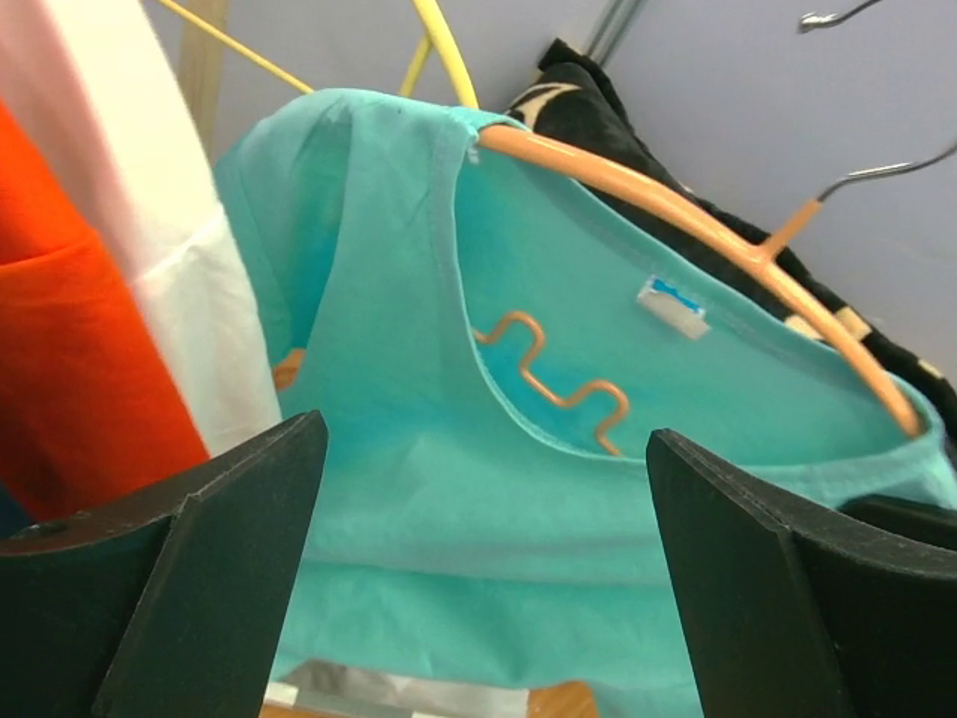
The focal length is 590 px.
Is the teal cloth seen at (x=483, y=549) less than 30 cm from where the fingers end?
Yep
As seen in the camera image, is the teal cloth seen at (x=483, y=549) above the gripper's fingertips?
Nope
